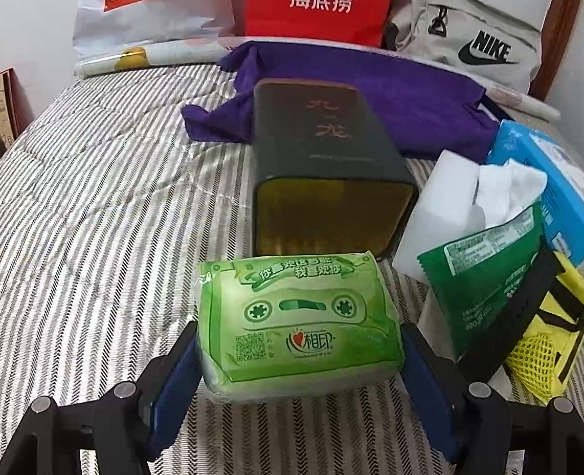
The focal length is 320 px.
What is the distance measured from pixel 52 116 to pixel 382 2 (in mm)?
507

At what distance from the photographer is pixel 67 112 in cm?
29.1

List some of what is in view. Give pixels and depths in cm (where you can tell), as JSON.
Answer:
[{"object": "green packet", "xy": [480, 288], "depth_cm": 13.4}, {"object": "purple cloth", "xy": [383, 89], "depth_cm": 35.9}, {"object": "striped bed", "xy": [76, 207], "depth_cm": 19.6}, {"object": "dark green tin", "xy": [330, 166], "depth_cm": 13.8}, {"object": "blue tissue box", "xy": [562, 191], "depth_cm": 17.4}, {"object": "yellow mesh bag", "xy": [557, 324]}]

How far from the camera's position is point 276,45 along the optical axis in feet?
1.163

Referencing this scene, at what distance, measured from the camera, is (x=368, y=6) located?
15.41 inches

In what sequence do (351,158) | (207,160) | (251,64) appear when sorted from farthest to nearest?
(251,64)
(207,160)
(351,158)

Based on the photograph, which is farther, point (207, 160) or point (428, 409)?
point (207, 160)

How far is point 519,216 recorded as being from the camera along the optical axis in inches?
6.30

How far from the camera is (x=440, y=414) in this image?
0.224 ft

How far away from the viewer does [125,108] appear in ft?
0.971

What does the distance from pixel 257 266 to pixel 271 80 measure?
0.151 m

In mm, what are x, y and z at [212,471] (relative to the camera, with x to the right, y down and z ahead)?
(-35, 99, 103)

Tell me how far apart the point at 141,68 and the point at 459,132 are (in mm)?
418

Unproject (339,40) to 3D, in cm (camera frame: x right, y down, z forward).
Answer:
(7.5, -32.1, 43.6)

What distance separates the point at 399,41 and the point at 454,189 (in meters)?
0.454

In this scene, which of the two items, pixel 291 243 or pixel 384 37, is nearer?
pixel 291 243

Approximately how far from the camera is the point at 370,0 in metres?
0.382

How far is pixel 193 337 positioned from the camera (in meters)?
0.101
